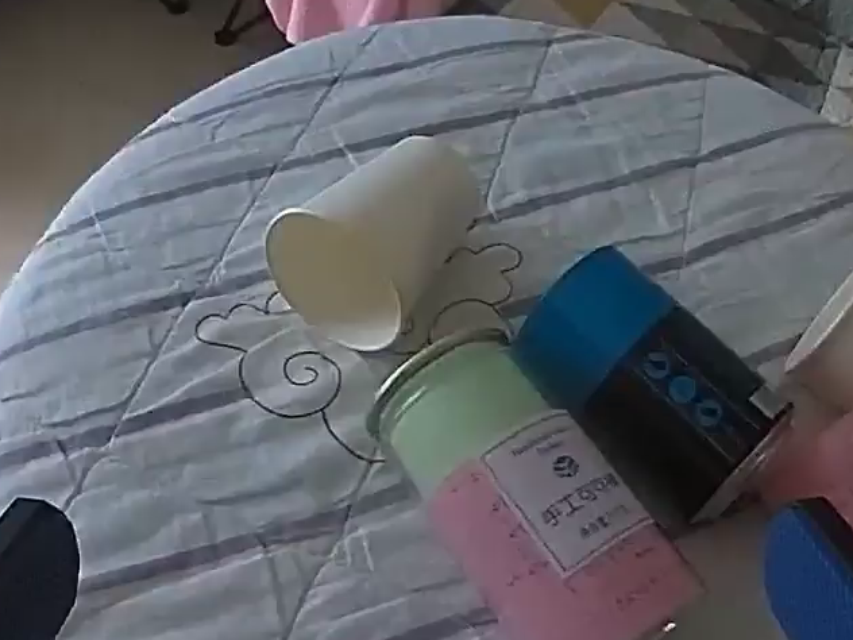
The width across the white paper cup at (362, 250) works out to 2.4 in.
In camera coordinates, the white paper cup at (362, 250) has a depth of 13.0 in.
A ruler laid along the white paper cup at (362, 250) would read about 4.0 in.
